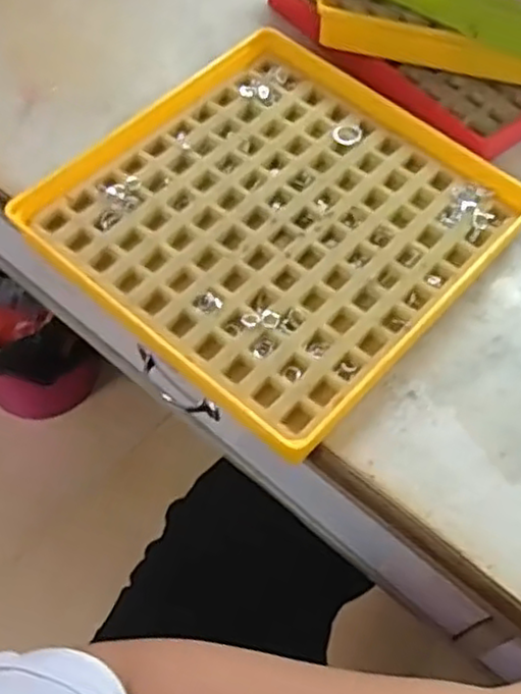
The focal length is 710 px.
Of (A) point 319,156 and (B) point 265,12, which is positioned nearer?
(A) point 319,156

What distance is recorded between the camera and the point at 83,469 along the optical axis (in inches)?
49.40

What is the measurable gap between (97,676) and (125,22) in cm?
56.4

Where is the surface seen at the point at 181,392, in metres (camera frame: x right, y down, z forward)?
(-0.066, 0.041, 0.605)

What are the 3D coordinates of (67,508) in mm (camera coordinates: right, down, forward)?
(-336, 286, 1244)

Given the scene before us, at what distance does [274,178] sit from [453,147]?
0.140 m

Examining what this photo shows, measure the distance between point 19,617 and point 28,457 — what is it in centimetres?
27.3

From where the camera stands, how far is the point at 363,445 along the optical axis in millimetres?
446

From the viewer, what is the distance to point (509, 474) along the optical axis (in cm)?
43.7

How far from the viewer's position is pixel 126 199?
1.729 ft

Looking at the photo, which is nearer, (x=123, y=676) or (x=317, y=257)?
(x=123, y=676)

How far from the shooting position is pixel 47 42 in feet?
2.152

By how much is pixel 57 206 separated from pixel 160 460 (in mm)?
802

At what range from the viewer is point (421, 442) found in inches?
17.61

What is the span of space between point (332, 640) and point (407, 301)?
0.344 m

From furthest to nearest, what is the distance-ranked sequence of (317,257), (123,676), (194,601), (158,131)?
(194,601)
(158,131)
(317,257)
(123,676)

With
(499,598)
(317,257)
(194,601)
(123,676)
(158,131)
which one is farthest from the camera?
(194,601)

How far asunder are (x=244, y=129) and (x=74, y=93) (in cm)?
16.0

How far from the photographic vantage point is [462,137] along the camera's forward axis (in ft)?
1.826

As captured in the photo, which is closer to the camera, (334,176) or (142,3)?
(334,176)

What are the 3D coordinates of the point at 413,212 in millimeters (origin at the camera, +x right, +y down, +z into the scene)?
(113, -97, 522)

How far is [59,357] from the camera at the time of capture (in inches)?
44.76

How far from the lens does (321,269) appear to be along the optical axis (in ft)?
1.623
